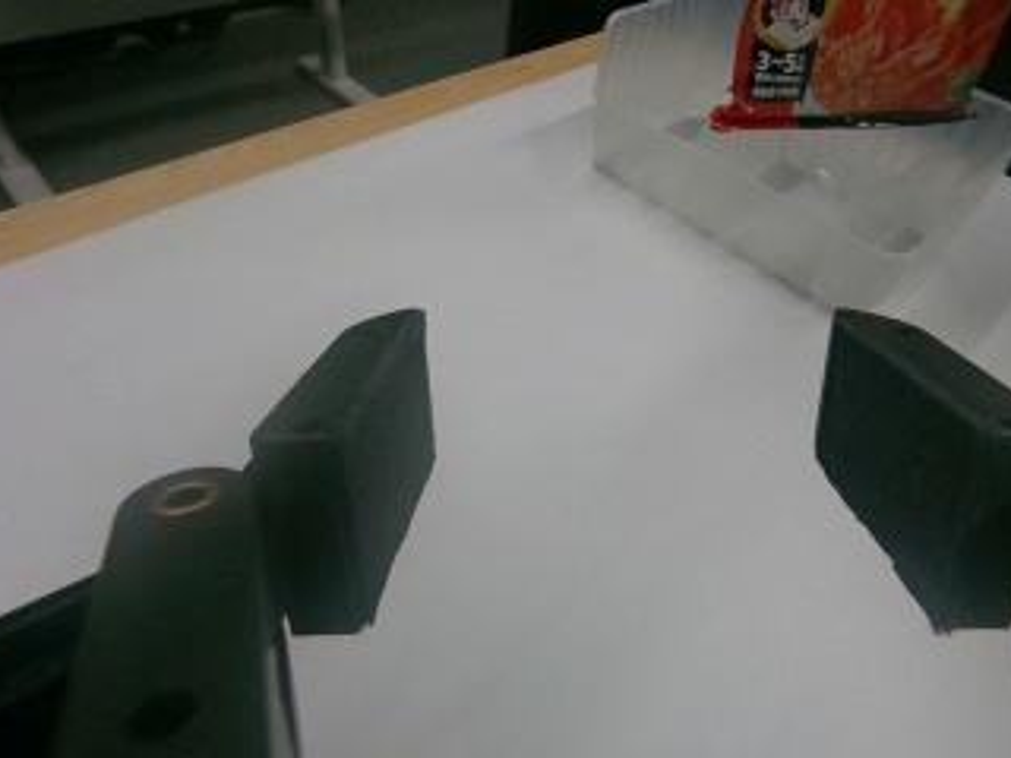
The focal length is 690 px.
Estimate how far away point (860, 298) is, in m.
0.39
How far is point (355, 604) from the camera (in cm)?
8.0
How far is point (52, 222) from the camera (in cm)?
36.9
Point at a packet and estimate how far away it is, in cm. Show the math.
Pixel: (841, 61)
Opposite edges: (734, 64), (984, 64)
Span in pixels = 984 - 734 = 250 px
Physical span ≈ 13.2 cm
Distance from the camera = focal length · physical span / span in pixels = 690 · 13.2 / 250 = 36.4 cm
